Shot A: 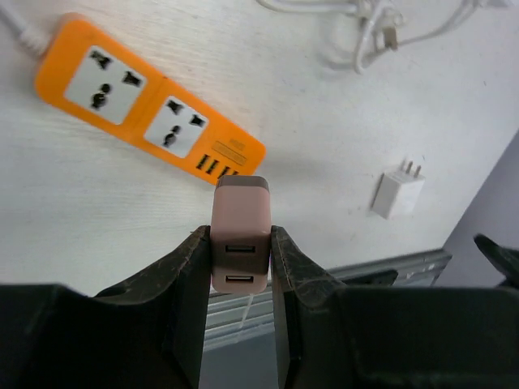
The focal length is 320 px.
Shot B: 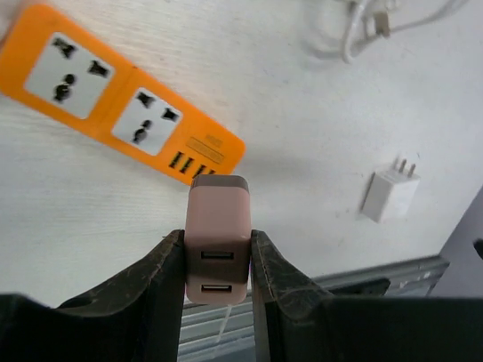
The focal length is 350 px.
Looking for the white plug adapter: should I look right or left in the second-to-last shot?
right
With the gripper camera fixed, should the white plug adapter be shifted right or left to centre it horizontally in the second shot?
left
